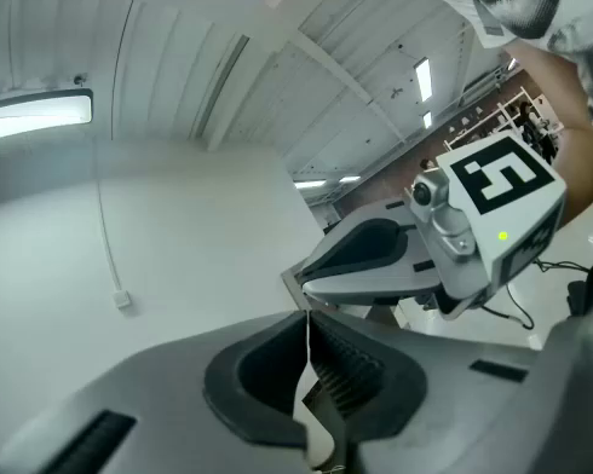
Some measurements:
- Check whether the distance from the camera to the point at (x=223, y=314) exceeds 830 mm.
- Yep
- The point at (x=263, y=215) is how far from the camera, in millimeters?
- Close to 1762 mm.
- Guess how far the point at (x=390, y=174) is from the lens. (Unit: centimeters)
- The depth is 466 cm.
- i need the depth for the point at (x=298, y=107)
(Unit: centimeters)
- Maybe 189 cm.
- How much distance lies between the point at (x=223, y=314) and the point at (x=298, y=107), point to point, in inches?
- The distance is about 90 in.
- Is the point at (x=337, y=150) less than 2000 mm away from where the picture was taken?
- Nope
